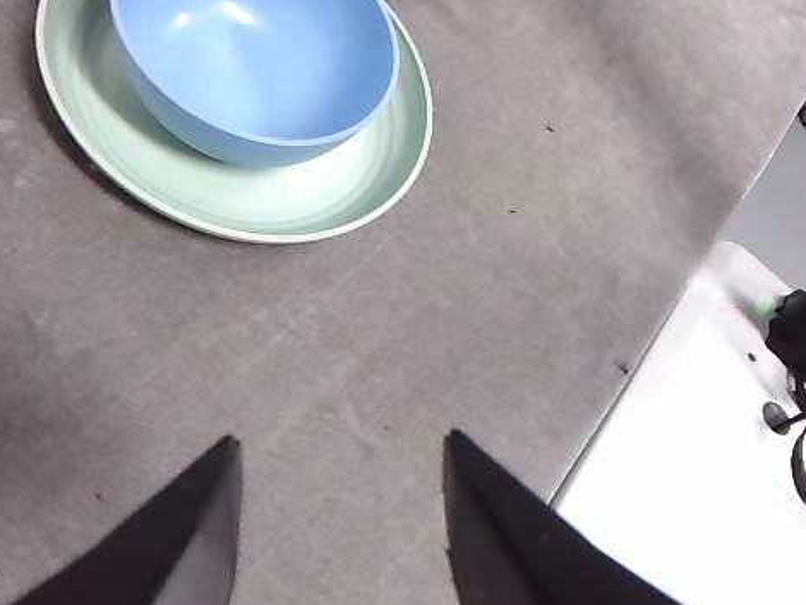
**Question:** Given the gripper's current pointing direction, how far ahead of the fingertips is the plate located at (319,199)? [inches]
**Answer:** About 11 inches, forward only.

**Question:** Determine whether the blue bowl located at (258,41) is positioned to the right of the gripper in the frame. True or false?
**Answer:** False

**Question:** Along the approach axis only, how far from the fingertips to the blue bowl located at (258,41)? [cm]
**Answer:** 34 centimeters ahead.

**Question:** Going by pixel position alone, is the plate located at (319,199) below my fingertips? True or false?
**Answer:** False.

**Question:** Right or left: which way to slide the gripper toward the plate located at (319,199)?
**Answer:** Should be left.

